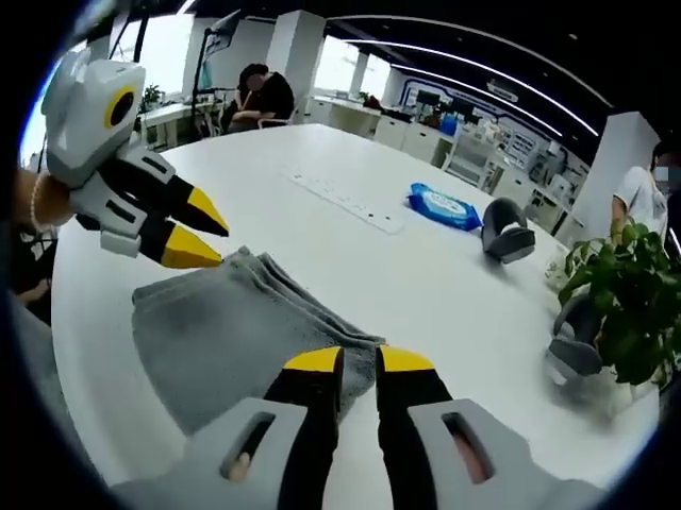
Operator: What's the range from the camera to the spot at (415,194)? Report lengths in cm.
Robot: Maybe 46.7 cm.
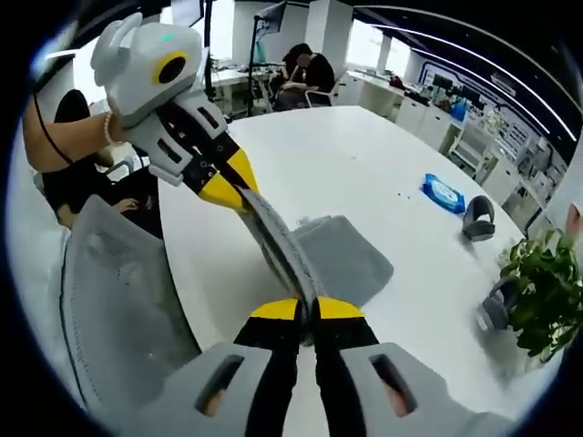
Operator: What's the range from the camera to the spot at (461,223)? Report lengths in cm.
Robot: Maybe 46.0 cm.
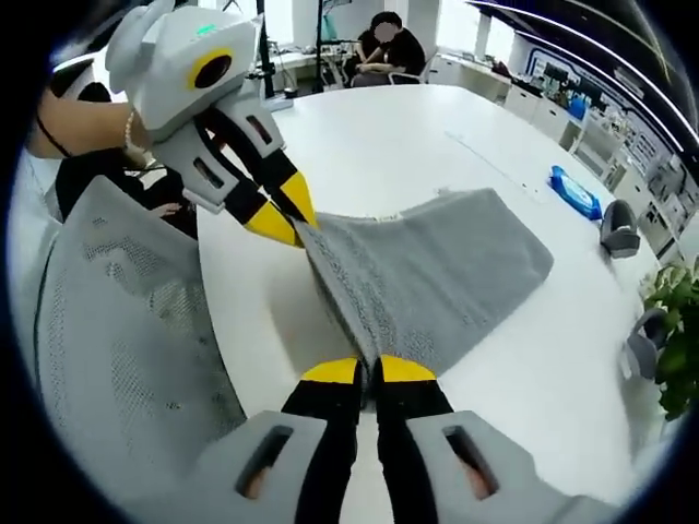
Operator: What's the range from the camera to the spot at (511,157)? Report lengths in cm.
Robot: Maybe 45.7 cm.
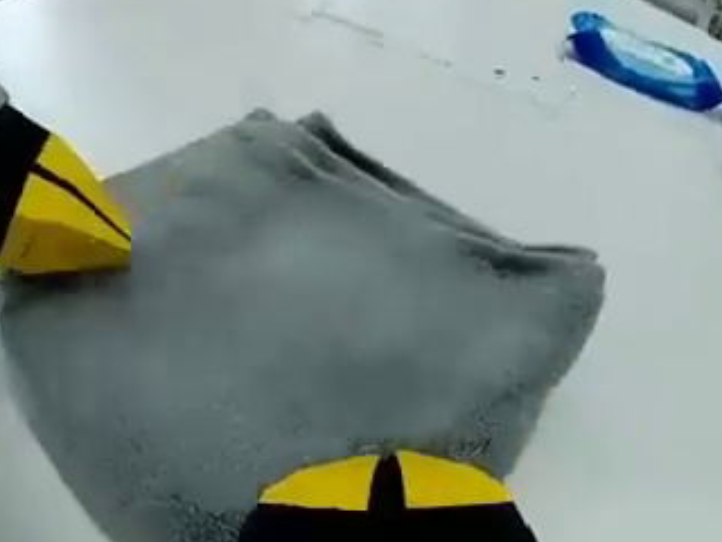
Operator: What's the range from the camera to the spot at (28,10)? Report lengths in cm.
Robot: Maybe 43.9 cm.
